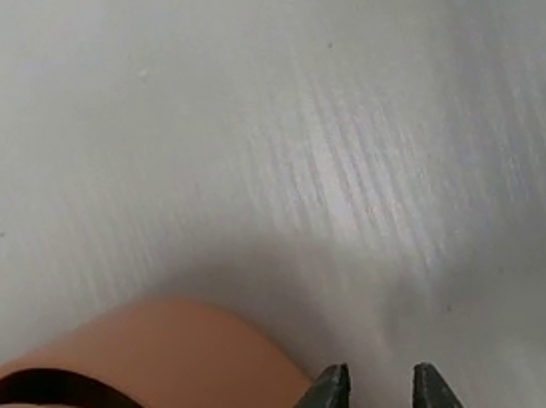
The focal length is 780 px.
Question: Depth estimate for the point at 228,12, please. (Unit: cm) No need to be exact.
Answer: 16 cm

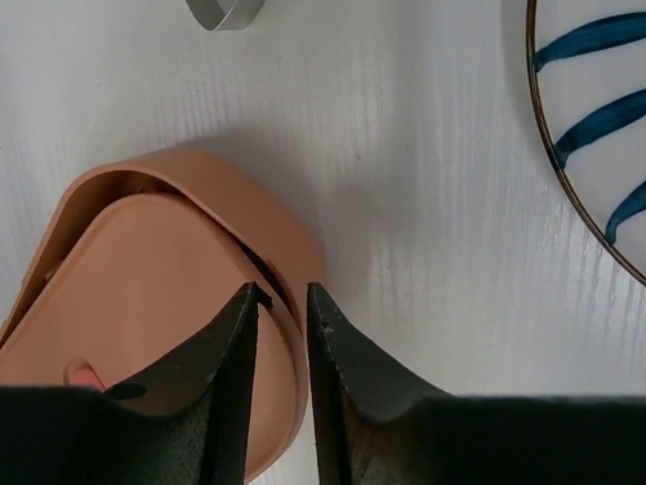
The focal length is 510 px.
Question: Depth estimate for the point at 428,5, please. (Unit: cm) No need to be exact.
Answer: 16 cm

